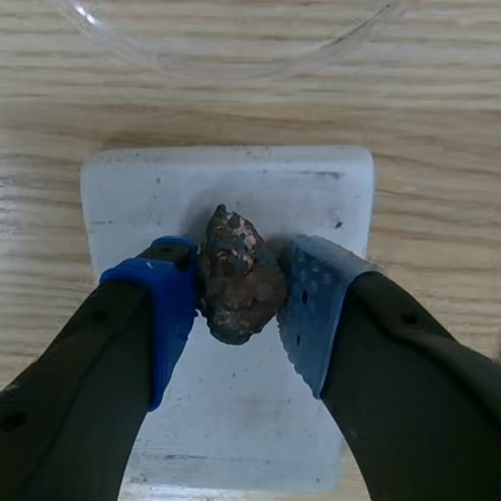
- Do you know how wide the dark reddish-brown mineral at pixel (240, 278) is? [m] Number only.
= 0.020
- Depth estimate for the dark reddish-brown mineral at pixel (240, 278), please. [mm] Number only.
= 123
